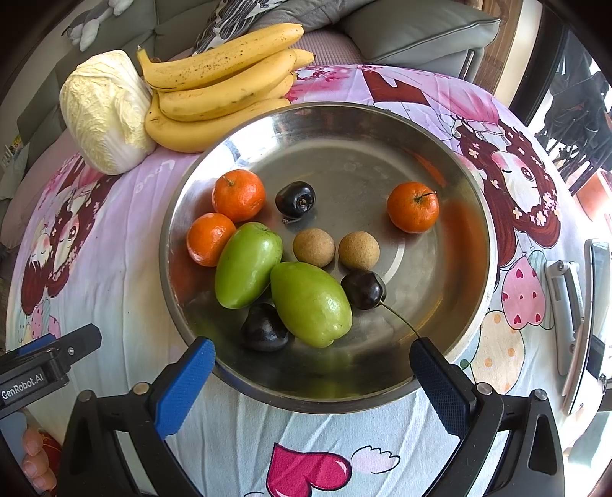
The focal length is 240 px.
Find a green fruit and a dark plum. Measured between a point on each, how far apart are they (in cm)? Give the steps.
Green fruit: pixel (311, 302), depth ≈ 11.7 cm
Dark plum: pixel (264, 332), depth ≈ 12.8 cm
Offset across the image ≈ 3.2 cm
Depth offset = 12.8 - 11.7 = 1.1 cm
Straight-line distance = sqrt(offset across the image^2 + depth offset^2) = sqrt(3.2^2 + 1.1^2) = 3.4 cm
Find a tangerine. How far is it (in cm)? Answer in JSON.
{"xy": [239, 194], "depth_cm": 15.0}
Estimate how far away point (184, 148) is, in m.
0.204
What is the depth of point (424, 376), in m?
0.085
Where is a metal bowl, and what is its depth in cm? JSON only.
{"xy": [354, 152], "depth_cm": 18.8}
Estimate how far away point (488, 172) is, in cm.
17.2
